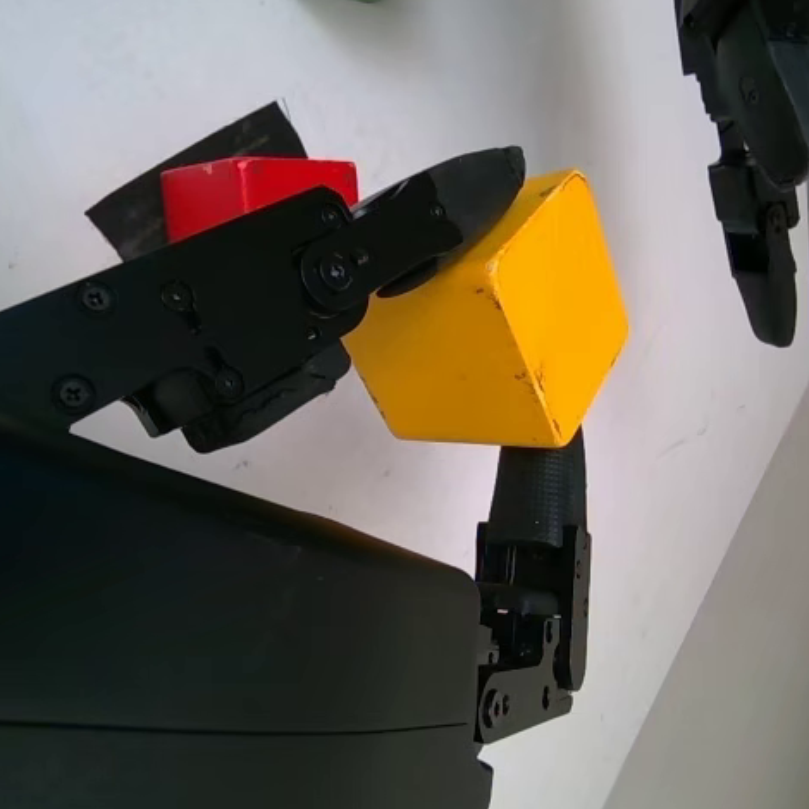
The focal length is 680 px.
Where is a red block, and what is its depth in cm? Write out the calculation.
Location: (210, 193)
Opposite edges: (164, 207), (355, 168)
Size in the image = √((355 − 164)² + (207 − 168)²) = 195 px
Physical size ≈ 6.3 cm
Distance = focal length × physical size / size in the image = 680 × 6.3 / 195 = 22.0 cm
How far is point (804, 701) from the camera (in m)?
0.591
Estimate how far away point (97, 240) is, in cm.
21.1
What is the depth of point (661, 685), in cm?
60.1
